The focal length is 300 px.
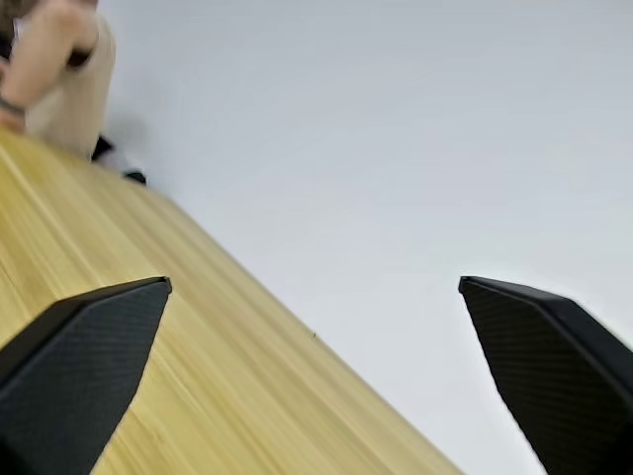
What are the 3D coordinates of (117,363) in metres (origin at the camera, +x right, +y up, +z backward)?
(-0.049, -0.026, -0.074)

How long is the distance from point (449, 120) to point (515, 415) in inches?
26.62

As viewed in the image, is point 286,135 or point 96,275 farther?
point 286,135

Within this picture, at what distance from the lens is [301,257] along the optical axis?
717 mm

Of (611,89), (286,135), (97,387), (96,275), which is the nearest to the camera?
(97,387)

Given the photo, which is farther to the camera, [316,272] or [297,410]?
[316,272]

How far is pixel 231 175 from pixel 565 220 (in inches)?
29.32

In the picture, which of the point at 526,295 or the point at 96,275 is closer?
the point at 526,295

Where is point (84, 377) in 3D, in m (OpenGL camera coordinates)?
(-0.048, -0.025, -0.062)

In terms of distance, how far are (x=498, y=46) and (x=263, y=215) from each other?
24.36 inches

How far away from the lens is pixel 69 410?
5.7 cm

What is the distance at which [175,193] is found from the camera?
2.892 ft

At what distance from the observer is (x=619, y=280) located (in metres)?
0.504

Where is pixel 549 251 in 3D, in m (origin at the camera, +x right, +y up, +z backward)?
(0.421, 0.008, -0.543)

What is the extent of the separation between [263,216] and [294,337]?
1.034 ft

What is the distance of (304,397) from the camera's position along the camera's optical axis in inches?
18.99

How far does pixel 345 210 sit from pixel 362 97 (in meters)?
0.265

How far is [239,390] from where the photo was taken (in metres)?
0.397

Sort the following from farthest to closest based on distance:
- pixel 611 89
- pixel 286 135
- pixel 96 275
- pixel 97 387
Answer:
pixel 286 135 > pixel 611 89 > pixel 96 275 > pixel 97 387

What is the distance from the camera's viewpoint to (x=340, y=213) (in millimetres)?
689

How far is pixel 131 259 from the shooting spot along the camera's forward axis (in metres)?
0.502

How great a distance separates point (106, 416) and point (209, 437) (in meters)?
0.283

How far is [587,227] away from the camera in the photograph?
0.527m
